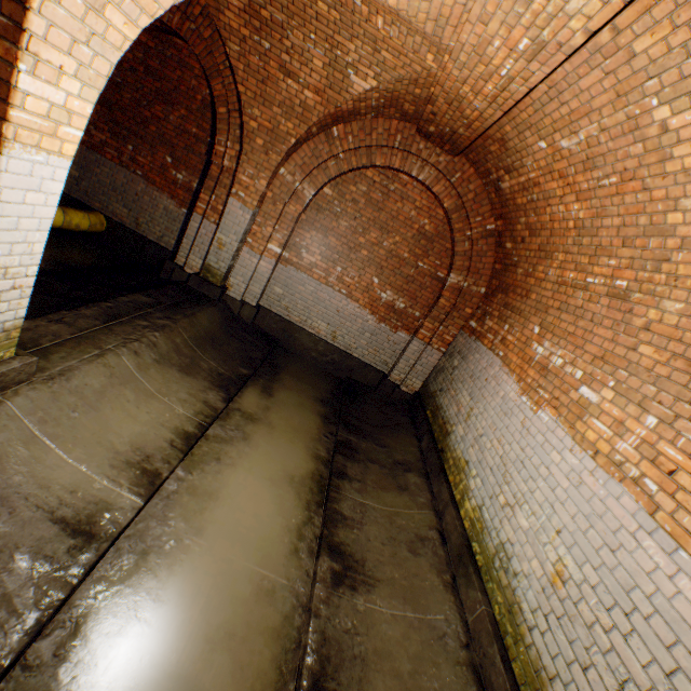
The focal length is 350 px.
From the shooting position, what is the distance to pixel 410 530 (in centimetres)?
403

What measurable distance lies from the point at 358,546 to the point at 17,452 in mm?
3106

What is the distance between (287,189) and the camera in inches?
247

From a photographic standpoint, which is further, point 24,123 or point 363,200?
point 363,200

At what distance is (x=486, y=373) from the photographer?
5180 millimetres

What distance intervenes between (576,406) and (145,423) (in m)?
4.31

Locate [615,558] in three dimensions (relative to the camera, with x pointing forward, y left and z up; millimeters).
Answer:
(2369, -1855, -1462)

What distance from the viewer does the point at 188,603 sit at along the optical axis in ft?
8.46

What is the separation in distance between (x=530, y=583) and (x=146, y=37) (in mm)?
9874

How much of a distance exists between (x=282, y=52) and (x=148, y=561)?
6.09 meters

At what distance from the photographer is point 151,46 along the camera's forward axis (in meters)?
6.39

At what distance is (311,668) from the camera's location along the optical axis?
250 centimetres

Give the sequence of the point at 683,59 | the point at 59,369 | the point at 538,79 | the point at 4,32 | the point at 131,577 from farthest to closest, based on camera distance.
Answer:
the point at 59,369 > the point at 538,79 > the point at 131,577 > the point at 683,59 > the point at 4,32

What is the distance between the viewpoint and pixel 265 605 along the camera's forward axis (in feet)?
9.30

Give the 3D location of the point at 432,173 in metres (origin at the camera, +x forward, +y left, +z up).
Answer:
(6.18, -1.56, 3.08)

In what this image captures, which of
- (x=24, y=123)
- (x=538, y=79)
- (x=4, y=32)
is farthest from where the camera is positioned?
(x=538, y=79)

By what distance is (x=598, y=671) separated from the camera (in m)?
2.15

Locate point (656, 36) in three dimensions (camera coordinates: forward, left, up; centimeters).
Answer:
(212, -192, 190)

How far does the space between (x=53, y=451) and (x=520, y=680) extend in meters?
4.00

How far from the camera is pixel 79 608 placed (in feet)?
7.37

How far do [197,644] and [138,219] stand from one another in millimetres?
7632

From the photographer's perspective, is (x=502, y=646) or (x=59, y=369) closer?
(x=502, y=646)

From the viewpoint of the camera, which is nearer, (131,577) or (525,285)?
(131,577)
